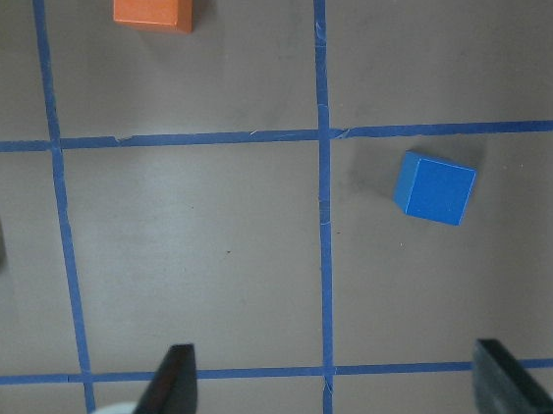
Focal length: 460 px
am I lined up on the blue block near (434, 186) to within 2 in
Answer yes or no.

No.

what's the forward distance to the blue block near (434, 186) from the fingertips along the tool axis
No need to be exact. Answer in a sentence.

The approach-axis offset between the TCP and the blue block near (434, 186) is 22 cm.

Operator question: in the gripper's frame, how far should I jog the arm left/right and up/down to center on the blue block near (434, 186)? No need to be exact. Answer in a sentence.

To center the blue block near (434, 186) on the tool axis, the gripper moves 10 cm right and 3 cm up.

